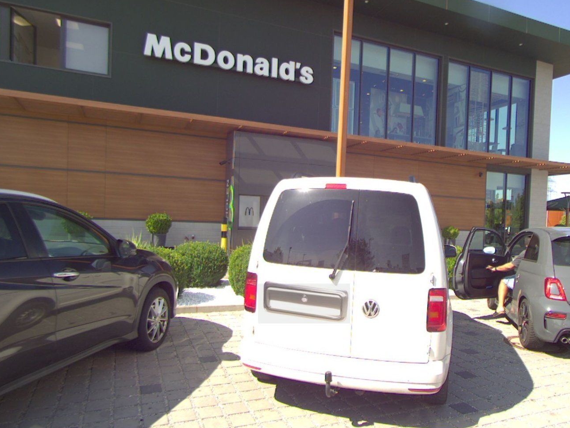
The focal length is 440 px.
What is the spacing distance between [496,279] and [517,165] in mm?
15003

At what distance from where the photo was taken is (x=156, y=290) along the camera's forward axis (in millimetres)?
4747

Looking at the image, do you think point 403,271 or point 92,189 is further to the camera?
point 92,189

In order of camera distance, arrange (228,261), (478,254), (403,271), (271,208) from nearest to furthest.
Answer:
(403,271)
(271,208)
(478,254)
(228,261)

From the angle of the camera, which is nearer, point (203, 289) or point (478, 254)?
point (478, 254)

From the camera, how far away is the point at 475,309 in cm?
701

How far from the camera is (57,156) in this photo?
13.0 metres

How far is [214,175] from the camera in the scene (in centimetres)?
1448

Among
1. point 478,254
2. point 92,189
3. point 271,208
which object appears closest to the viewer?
point 271,208

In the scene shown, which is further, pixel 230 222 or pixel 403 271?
pixel 230 222

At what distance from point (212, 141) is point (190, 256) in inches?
280

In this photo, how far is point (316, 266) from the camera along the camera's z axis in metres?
3.22

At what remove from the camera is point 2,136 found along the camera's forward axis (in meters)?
12.5

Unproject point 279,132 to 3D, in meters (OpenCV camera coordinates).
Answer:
(-0.14, -2.54, 14.31)

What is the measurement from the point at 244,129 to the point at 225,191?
6.71 feet

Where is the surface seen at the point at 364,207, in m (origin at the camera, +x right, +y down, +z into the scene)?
(0.59, -0.04, 3.17)

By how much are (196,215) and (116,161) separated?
2777 millimetres

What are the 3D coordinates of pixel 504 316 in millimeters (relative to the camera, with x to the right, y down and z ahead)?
(3404, 1521, 6456)

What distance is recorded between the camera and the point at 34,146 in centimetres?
1277

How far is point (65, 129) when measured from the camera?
42.7 feet

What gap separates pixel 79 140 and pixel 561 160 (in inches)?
724

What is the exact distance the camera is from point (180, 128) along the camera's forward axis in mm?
14114

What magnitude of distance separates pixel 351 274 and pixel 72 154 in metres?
12.1
